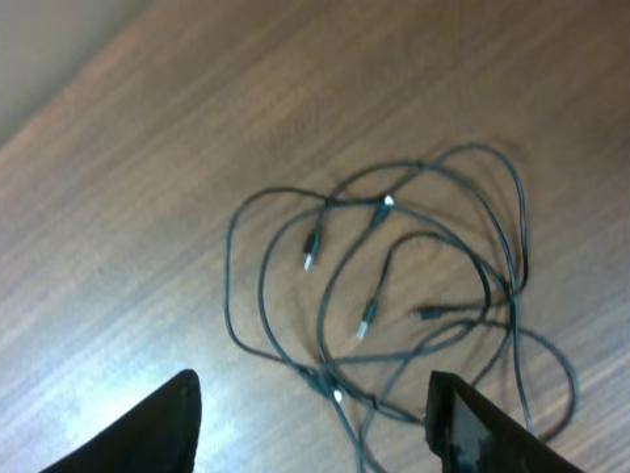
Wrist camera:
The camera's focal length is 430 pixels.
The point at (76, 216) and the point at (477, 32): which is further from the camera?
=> The point at (76, 216)
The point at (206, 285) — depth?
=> 15.2 inches
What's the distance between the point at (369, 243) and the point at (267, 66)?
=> 7.5 inches
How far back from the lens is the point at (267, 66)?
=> 15.5 inches
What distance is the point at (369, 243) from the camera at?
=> 14.0 inches
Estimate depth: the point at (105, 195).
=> 16.5 inches
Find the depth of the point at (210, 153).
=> 15.7 inches
